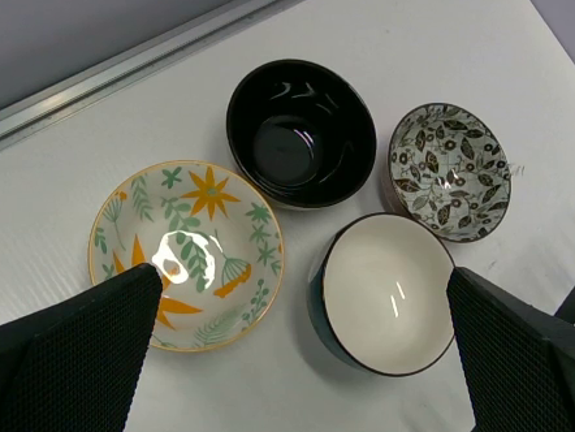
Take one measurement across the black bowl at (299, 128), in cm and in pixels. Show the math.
True size ≈ 11.1 cm
Edges: (245, 78), (357, 189)
Apparent size = √((357 − 245)² + (189 − 78)²) = 158 px
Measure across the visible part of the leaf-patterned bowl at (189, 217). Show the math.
True size ≈ 11.9 cm
Edges: (125, 182), (254, 323)
Apparent size = √((254 − 125)² + (323 − 182)²) = 191 px
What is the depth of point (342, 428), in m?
0.383
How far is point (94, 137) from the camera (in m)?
0.368
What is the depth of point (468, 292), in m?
0.130
